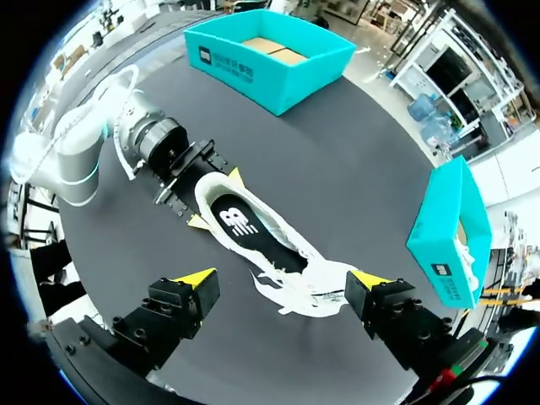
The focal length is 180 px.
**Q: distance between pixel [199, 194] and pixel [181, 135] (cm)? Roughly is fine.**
Straight line: 8 cm.

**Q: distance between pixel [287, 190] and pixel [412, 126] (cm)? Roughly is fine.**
Straight line: 224 cm.

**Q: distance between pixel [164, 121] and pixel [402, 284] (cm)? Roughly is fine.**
Straight line: 27 cm.

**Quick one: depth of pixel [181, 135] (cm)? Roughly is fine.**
19 cm or so.

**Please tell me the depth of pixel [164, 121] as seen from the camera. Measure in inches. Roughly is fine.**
Its depth is about 6 in.

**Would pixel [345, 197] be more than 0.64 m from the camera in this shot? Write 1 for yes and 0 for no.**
0

